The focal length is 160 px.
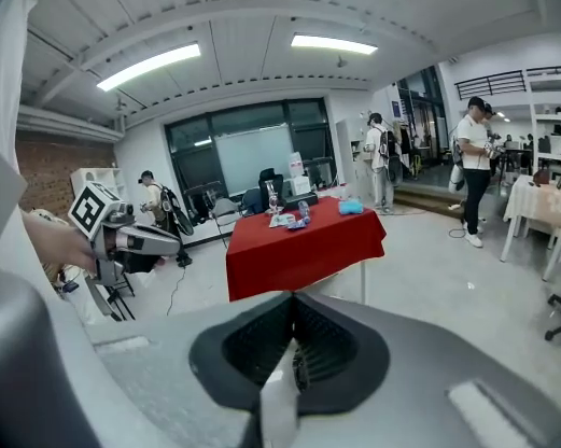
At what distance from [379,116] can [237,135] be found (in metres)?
2.76

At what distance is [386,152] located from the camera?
216.1cm

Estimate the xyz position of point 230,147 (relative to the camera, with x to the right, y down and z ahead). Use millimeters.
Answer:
(-1059, -1604, 3158)

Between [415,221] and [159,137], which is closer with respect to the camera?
[415,221]

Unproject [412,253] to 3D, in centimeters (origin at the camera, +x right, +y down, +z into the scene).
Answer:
(142.3, 34.1, 144.1)

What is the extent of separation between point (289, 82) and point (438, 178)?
4092 mm

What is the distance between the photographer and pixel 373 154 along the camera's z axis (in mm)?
2376

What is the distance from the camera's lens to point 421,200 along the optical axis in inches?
93.93

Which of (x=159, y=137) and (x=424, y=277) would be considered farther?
(x=159, y=137)

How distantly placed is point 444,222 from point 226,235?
3807 mm

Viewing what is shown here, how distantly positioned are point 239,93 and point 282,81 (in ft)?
2.92

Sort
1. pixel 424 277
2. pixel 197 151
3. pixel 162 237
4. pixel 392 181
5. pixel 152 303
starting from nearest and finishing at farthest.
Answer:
1. pixel 162 237
2. pixel 424 277
3. pixel 152 303
4. pixel 392 181
5. pixel 197 151

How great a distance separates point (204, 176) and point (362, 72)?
4090 millimetres

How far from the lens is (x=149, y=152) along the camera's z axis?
8.274ft

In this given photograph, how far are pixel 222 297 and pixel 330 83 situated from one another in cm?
429.7

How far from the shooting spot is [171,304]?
162.1 cm

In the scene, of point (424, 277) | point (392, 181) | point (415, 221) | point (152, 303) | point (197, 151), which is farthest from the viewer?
point (197, 151)

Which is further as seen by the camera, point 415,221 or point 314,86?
point 314,86

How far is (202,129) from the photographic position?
2949 mm

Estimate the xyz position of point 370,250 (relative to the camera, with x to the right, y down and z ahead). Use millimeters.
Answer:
(512, 156, 845)

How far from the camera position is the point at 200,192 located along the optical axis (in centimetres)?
326.2

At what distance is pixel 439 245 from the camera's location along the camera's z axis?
138.3 cm

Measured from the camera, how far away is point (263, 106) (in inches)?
119.49
